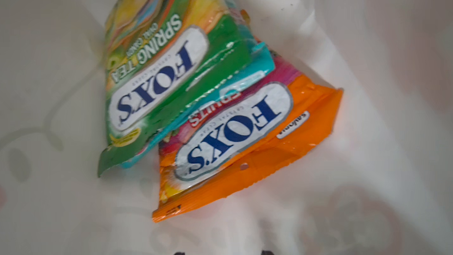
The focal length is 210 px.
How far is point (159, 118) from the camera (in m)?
0.152
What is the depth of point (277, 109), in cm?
14.4
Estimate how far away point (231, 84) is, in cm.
13.5
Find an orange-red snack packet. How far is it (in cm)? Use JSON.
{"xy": [248, 133], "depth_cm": 14.6}
